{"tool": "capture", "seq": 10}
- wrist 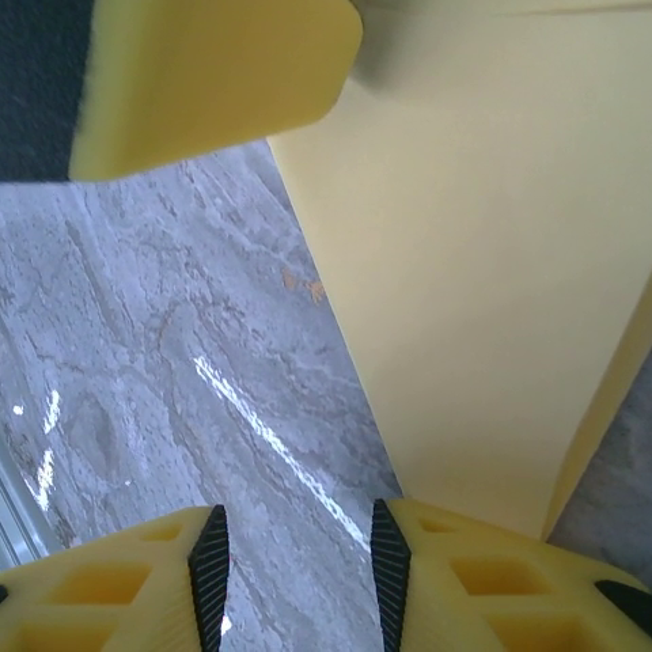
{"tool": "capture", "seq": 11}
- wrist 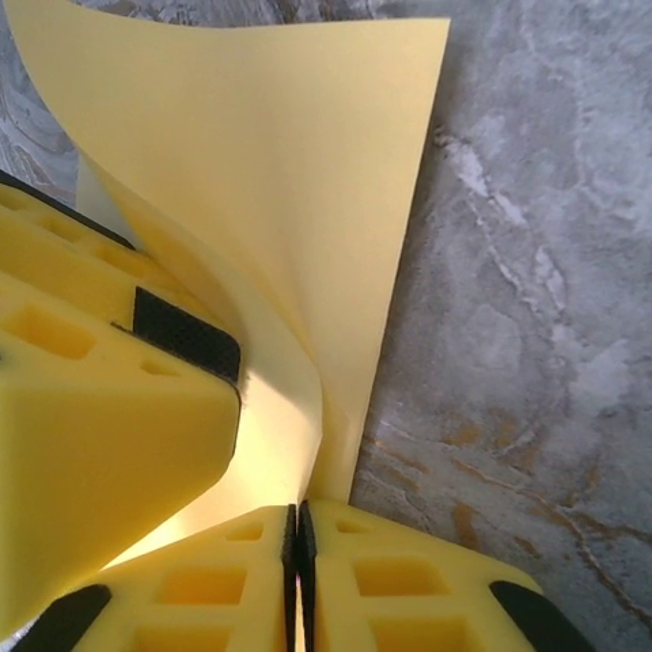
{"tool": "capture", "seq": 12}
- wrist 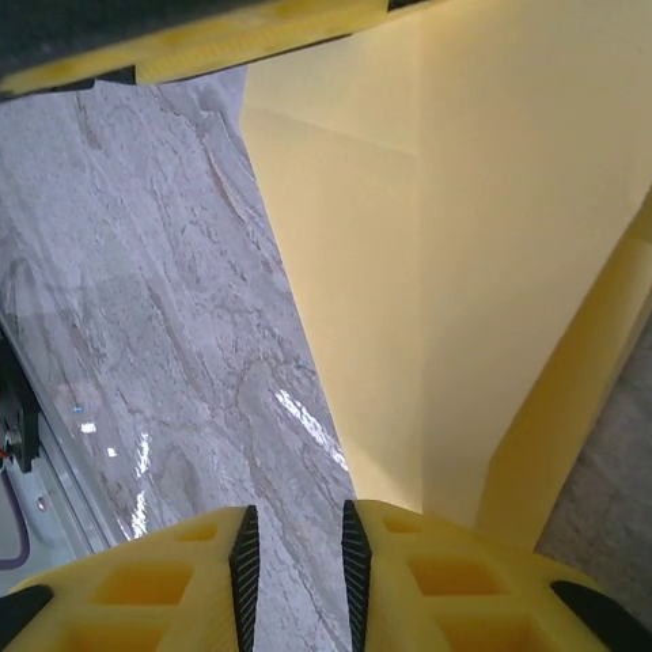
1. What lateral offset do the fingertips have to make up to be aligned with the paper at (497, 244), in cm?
right by 3.0 centimetres
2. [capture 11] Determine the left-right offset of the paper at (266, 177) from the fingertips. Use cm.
left by 0.6 centimetres
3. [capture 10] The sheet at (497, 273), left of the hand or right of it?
right
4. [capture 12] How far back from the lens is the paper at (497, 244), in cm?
~8.1 centimetres
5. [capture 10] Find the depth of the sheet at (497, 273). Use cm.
~7.6 centimetres
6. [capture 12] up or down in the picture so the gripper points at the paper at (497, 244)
up
